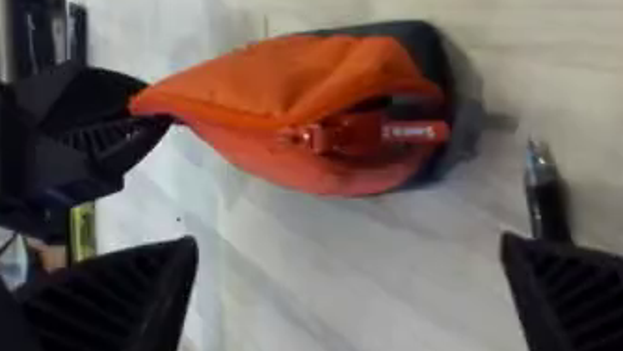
| depth reading for the surface at column 238, row 320 (cm) | 54.9 |
| the surface at column 354, row 290 vs the surface at column 79, row 299 nearer camera | surface at column 79, row 299 |
| the surface at column 2, row 181 camera depth (cm) | 42.8 |
| the surface at column 225, row 32 farther than the surface at column 344, row 10 by (cm) | 13.7 |
| depth at the surface at column 437, row 75 (cm) | 31.4 |
